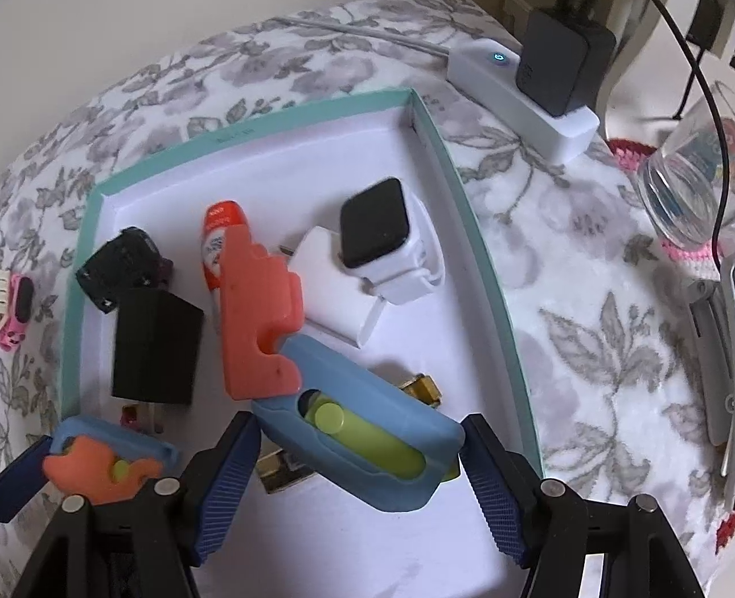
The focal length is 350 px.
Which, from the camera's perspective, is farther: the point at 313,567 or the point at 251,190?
the point at 251,190

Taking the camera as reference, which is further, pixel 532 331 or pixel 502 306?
pixel 532 331

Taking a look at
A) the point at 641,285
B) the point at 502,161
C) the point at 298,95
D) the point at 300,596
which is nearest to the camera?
the point at 300,596

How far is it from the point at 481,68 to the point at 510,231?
126 mm

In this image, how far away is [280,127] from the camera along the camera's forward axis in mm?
197

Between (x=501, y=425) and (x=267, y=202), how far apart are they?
0.174 metres

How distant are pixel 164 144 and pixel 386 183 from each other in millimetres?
214

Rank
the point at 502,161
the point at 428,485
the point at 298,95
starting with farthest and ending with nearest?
the point at 298,95, the point at 502,161, the point at 428,485

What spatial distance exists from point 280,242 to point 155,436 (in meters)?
0.127

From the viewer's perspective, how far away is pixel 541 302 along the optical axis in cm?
16.5

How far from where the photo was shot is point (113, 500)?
90 millimetres

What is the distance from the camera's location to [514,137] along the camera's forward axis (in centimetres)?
20.7

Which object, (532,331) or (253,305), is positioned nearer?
(253,305)

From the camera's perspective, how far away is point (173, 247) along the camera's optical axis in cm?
19.2

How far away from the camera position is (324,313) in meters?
0.143

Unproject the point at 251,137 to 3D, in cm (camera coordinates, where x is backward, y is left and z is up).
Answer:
(-19.9, 7.2, 10.4)

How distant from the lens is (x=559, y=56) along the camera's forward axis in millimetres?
137

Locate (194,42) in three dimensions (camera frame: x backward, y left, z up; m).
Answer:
(-0.304, 0.204, 0.318)

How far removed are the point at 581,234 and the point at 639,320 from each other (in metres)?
0.061

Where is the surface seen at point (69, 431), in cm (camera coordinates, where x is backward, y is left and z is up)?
(-10.7, 13.5, -5.7)

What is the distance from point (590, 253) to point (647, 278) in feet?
0.148

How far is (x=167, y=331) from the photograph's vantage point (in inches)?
5.45

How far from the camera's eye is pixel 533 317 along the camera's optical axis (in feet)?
0.536
